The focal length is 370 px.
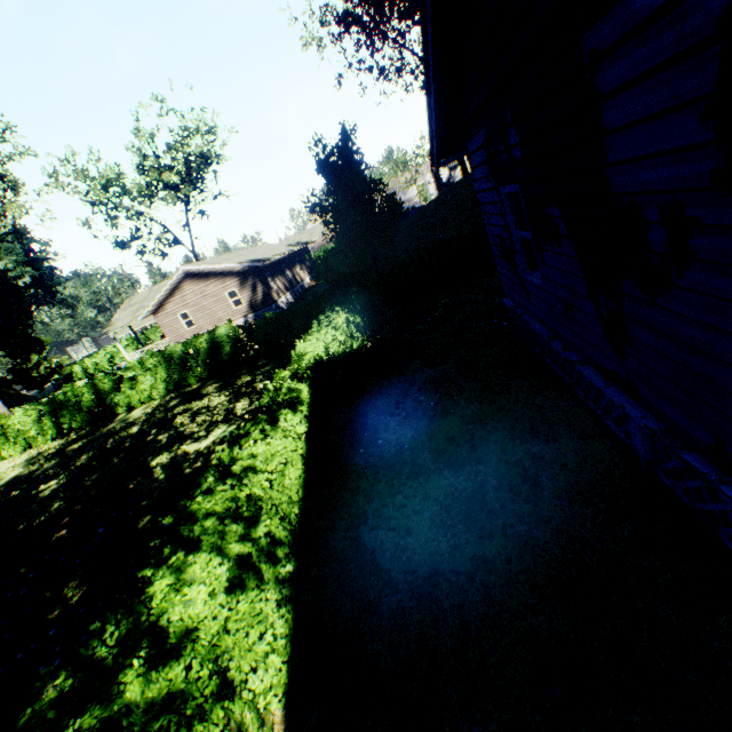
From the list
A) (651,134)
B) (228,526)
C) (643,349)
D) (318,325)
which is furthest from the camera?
(318,325)

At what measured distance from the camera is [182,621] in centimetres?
310

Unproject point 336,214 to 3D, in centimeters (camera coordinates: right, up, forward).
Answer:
(-136, 705, 1703)

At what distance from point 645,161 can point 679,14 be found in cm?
82

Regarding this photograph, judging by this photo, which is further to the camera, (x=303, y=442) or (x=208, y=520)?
(x=303, y=442)

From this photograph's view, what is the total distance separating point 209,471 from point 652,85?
5699 mm

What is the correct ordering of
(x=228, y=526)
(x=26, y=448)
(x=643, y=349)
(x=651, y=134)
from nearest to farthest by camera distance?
(x=651, y=134) < (x=643, y=349) < (x=228, y=526) < (x=26, y=448)

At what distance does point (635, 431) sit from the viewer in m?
4.30

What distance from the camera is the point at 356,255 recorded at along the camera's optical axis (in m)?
19.7

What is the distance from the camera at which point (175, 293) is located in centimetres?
3117

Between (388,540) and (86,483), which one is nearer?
(388,540)

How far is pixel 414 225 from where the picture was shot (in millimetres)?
31625

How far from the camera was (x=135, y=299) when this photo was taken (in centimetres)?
3622

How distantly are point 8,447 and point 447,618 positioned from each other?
97.5ft

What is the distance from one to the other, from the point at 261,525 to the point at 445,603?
220 centimetres

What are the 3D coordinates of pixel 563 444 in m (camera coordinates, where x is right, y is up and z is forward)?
(2.89, -1.15, 5.37)

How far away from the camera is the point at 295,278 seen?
39.2m

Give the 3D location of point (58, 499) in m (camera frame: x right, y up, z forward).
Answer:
(-10.34, -4.49, 12.32)

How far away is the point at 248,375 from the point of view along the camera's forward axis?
1672 centimetres

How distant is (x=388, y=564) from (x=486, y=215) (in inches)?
272

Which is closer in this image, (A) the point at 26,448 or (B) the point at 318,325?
(B) the point at 318,325

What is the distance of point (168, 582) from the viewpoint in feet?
11.6

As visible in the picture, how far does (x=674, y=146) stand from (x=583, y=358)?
332 cm
